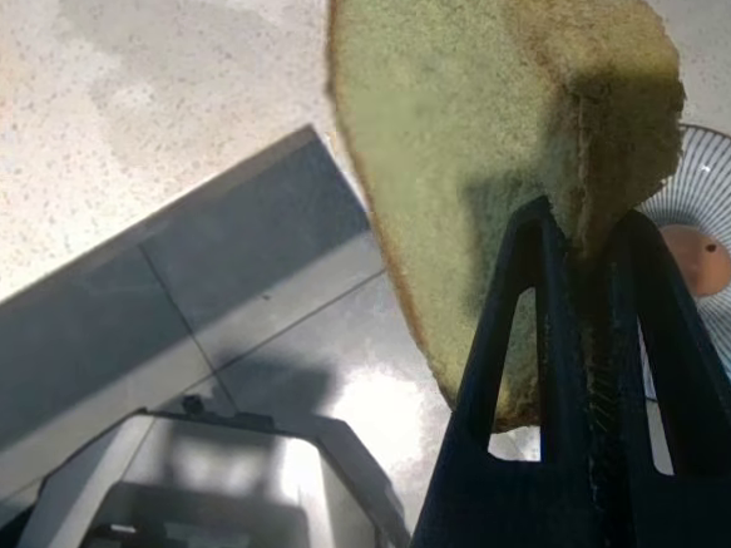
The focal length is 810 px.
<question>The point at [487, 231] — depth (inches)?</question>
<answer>5.6 in</answer>
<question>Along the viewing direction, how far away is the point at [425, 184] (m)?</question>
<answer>0.167 m</answer>
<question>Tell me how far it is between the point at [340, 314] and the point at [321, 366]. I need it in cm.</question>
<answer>9.1 cm</answer>
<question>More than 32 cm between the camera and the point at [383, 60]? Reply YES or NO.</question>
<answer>NO</answer>
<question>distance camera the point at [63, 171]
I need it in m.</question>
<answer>0.564 m</answer>
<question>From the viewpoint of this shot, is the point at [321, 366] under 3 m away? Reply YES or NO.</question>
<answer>YES</answer>
